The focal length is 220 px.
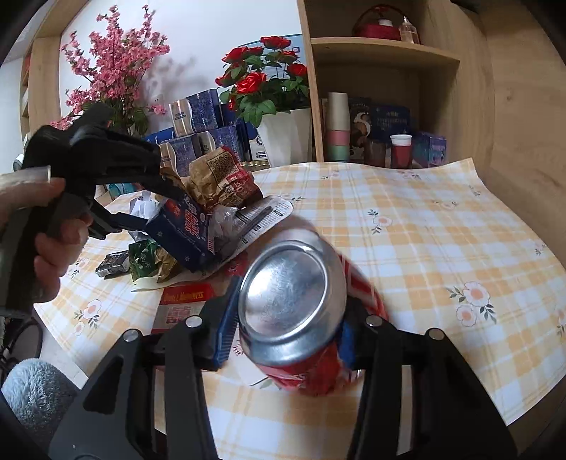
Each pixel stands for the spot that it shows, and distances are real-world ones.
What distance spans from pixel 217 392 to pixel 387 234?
0.892 feet

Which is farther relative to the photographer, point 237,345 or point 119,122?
point 119,122

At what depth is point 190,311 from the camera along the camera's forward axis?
0.570 feet

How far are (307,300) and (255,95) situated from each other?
531 millimetres

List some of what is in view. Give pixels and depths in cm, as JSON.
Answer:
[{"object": "red can", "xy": [294, 311], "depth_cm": 7.8}]

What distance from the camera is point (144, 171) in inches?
6.54

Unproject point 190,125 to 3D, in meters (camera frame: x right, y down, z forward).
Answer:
(-0.375, -0.406, 0.752)

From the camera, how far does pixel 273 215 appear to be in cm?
28.1

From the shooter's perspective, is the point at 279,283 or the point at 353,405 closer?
the point at 279,283

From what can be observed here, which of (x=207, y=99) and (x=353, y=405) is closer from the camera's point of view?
(x=353, y=405)

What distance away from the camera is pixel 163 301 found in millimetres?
186

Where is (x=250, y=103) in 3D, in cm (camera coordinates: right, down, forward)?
(-8.3, -30.9, 47.9)

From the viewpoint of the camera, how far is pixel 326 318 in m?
0.07

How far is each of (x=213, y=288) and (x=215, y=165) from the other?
17.2cm

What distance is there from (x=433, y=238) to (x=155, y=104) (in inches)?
50.61

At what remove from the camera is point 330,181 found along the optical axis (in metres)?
0.47

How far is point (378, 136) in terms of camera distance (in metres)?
0.70

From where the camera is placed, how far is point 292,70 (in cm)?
47.7
